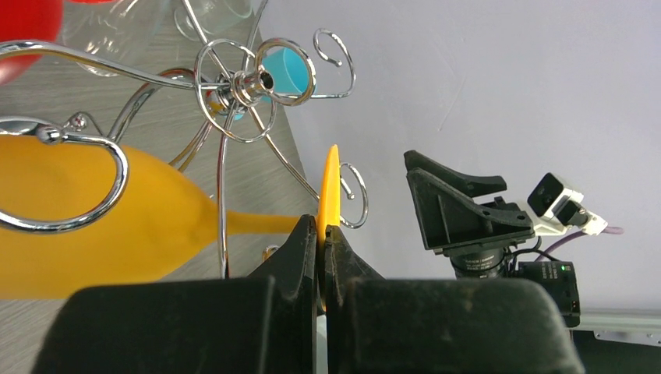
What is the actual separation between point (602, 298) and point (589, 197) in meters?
0.210

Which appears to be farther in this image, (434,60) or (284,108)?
(284,108)

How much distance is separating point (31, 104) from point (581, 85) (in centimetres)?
76.8

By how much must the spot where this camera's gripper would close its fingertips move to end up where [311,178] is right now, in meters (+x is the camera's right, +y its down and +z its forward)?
(-0.042, -0.042, 0.660)

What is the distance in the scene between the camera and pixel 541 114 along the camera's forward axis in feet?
1.924

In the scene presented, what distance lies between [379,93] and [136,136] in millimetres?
457

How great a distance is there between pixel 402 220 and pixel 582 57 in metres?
0.441

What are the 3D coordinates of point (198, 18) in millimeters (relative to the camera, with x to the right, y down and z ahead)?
(-209, -268, 528)

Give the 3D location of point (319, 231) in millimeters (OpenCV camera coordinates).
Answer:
(-4, 17, 127)

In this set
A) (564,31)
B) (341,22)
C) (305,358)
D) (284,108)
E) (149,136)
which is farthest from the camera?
(284,108)

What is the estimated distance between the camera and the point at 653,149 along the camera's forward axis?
0.534 metres

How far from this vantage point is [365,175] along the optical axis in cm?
77.4

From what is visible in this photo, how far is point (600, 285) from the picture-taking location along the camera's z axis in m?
0.634

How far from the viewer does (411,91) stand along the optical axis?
0.671 meters

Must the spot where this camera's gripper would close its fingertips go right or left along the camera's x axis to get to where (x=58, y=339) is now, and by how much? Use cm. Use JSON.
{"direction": "left", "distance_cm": 2.2}

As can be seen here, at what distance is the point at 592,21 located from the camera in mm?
517

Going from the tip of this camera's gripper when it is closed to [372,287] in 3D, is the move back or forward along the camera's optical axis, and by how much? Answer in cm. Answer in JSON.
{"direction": "back", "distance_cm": 11.4}

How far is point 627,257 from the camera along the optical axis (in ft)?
1.968

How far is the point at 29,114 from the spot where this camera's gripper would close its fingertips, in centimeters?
40.2

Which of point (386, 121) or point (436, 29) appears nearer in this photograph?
point (436, 29)

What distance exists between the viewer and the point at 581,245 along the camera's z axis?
0.627 metres

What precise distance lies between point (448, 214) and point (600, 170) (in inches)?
17.03

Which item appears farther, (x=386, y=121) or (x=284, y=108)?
(x=284, y=108)

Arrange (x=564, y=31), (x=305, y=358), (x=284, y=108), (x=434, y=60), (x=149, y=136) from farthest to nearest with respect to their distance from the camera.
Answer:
(x=284, y=108) → (x=434, y=60) → (x=564, y=31) → (x=149, y=136) → (x=305, y=358)

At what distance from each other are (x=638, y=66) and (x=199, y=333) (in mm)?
709

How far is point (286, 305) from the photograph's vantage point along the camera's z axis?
44 mm

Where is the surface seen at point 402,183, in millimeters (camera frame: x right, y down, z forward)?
(159, -10, 741)
